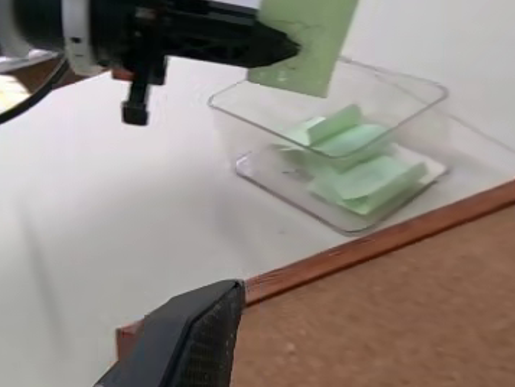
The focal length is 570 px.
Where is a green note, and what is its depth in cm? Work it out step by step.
Position in the image: (309, 3)
Opposite edges: (259, 19), (343, 42)
Size in the image = √((343 - 259)² + (42 - 19)²) = 87 px
Actual size ≈ 5.1 cm
Distance = focal length × actual size / size in the image = 570 × 5.1 / 87 = 33.4 cm
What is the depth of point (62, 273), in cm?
36.7
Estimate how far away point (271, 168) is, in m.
0.414
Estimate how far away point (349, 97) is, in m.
0.439
